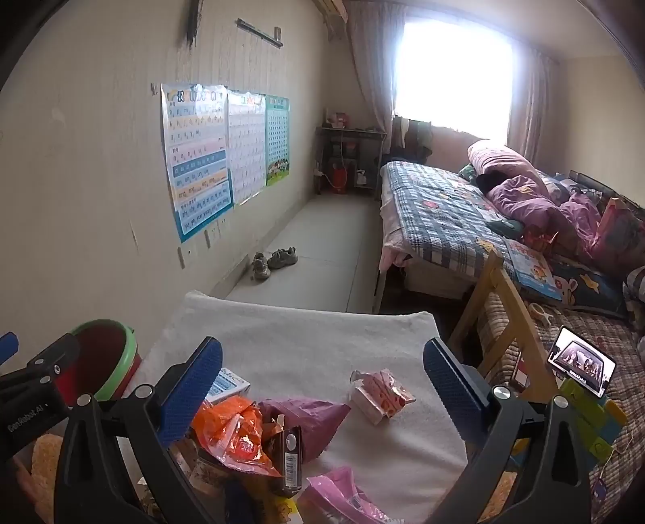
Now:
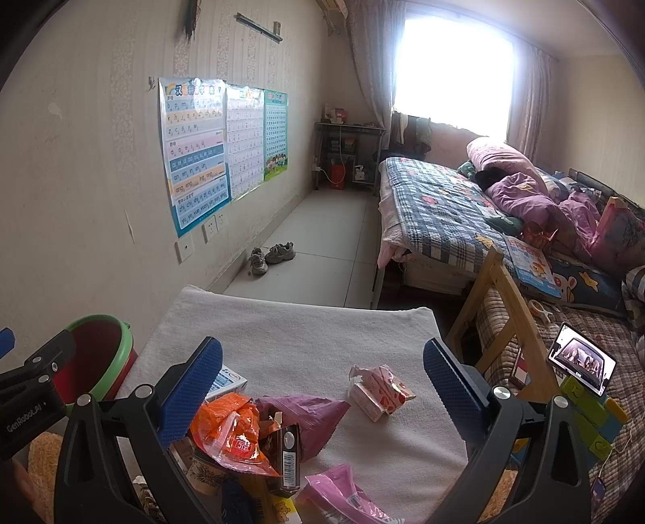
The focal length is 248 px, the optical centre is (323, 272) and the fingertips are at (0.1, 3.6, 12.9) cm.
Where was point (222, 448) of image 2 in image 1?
[226, 449]
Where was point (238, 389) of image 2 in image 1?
[241, 392]
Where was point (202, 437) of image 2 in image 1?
[207, 439]
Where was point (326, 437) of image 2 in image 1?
[327, 439]
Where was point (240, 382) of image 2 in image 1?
[243, 386]
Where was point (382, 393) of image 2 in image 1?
[383, 396]
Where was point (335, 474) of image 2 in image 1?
[336, 475]
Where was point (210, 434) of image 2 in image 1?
[215, 436]
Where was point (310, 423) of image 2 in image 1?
[311, 425]
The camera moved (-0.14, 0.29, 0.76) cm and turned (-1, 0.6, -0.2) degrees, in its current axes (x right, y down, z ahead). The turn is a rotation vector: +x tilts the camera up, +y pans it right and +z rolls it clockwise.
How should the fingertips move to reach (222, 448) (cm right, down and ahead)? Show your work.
Match in image 1: (226, 449)
Lens distortion: too large to triangulate
Depth: about 15.2 cm
Right of the camera: about -8.3 cm
Down from the camera: about 14.4 cm
From the fingertips = (right, down, depth) - fingertips = (-8.3, 14.4, 15.2) - (0.1, 3.6, 12.9) = (-8.4, 10.8, 2.3) cm
Between the fingers? no
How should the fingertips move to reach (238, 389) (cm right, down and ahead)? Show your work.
Match in image 1: (241, 392)
Lens distortion: too large to triangulate
Depth: about 29.4 cm
Right of the camera: about -11.5 cm
Down from the camera: about 15.7 cm
From the fingertips = (right, down, depth) - fingertips = (-11.5, 15.7, 29.4) - (0.1, 3.6, 12.9) = (-11.6, 12.1, 16.5) cm
Between the fingers? no
